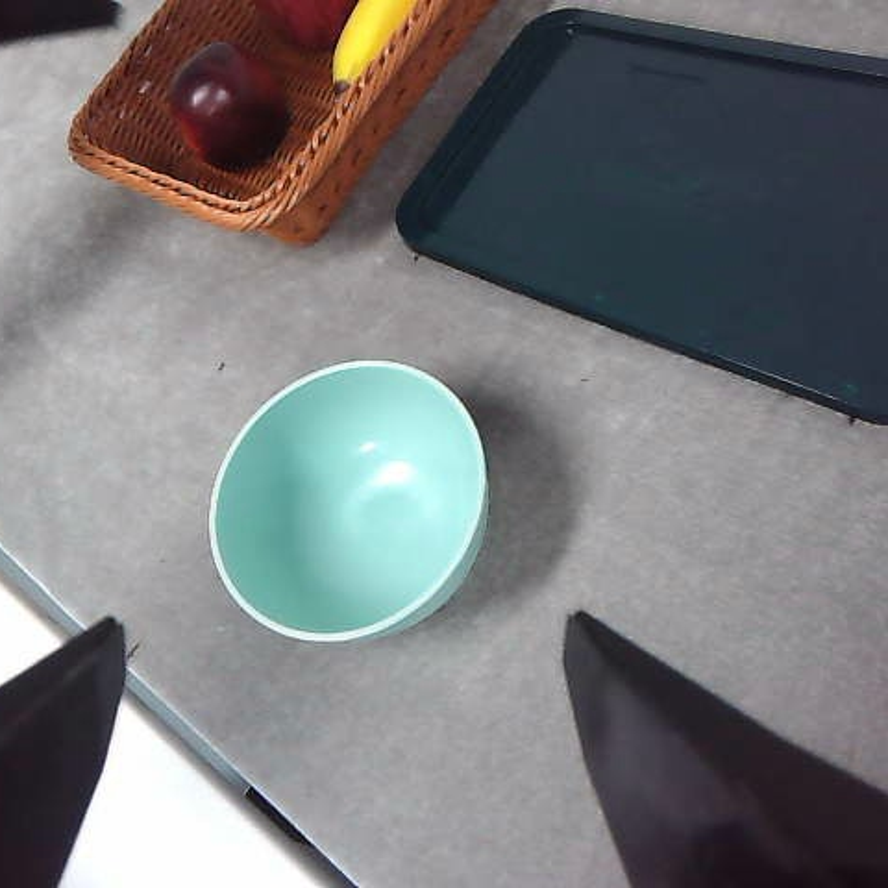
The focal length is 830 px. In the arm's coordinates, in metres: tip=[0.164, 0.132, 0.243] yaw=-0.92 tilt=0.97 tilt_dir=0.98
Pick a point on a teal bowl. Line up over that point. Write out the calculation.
Teal bowl: pixel (348, 504)
Where the gripper would land: (608, 810)
Gap right in the picture: about -0.092 m
Gap up in the picture: about 0.130 m
Picture right, in the arm's axes = (cos(yaw), sin(yaw)) = (cos(-0.92), sin(-0.92)) = (0.606, -0.796)
Picture up, in the arm's axes = (-sin(yaw), cos(yaw)) = (0.796, 0.606)
Move = gap right * picture right + gap up * picture up = -0.092 * (0.606, -0.796) + 0.130 * (0.796, 0.606) = (0.048, 0.152) m
New position = tip + move = (0.164, 0.132) + (0.048, 0.152) = (0.212, 0.284) m
Distance to move = sqrt(0.048^2 + 0.152^2) = 0.159 m
Lined up to begin with (within 0.02 m)? 0.159 >= 0.02, so no
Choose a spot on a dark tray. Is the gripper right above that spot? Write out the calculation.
Dark tray: pixel (705, 193)
Where the gripper would land: (608, 810)
Gap right in the picture: about 0.085 m
Gap up in the picture: about 0.253 m
Picture right, in the arm's axes = (cos(yaw), sin(yaw)) = (cos(-0.92), sin(-0.92)) = (0.606, -0.796)
Picture up, in the arm's axes = (-sin(yaw), cos(yaw)) = (0.796, 0.606)
Move = gap right * picture right + gap up * picture up = 0.085 * (0.606, -0.796) + 0.253 * (0.796, 0.606) = (0.253, 0.086) m
New position = tip + move = (0.164, 0.132) + (0.253, 0.086) = (0.417, 0.218) m
Distance to move = sqrt(0.253^2 + 0.086^2) = 0.267 m
Lined up (within 0.02 m)? 0.267 >= 0.02, so no
